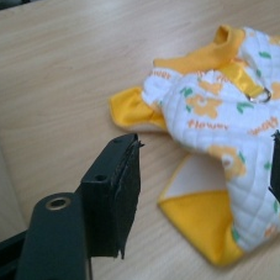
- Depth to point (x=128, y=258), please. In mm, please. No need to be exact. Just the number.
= 183
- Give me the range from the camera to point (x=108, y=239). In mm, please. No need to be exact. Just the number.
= 75
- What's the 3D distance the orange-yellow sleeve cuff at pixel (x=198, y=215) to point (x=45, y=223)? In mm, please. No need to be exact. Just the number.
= 146
